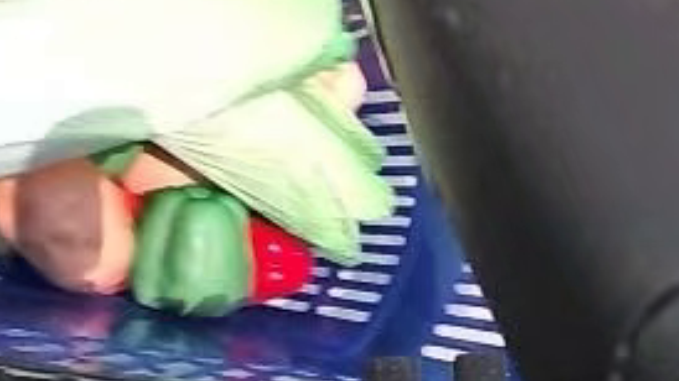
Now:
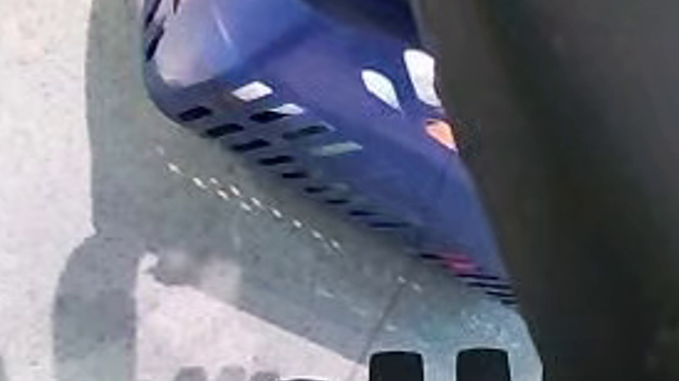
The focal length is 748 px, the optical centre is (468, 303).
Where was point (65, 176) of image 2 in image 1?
out of view
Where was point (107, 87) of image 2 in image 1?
out of view
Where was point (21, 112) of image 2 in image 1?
out of view
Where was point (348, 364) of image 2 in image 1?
out of view
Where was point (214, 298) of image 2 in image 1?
out of view
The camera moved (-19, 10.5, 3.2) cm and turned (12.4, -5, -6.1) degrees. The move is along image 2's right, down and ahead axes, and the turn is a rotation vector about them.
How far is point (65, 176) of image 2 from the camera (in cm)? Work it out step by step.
In image 1: out of view, so can't triangulate
Depth by eye ≈ 40.8 cm
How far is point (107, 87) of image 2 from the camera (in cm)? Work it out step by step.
In image 1: out of view, so can't triangulate
Depth by eye ≈ 41.9 cm
